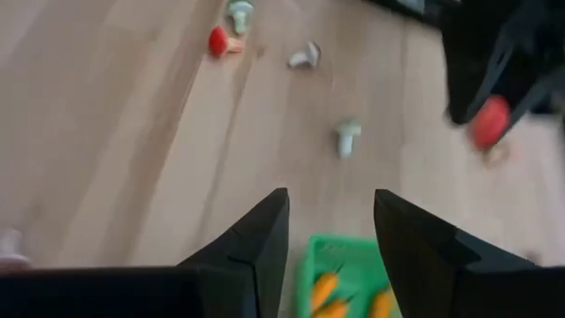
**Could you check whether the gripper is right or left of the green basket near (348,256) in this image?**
left

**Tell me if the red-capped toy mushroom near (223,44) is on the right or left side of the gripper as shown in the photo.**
left

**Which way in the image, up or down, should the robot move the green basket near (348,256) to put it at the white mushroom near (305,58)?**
up

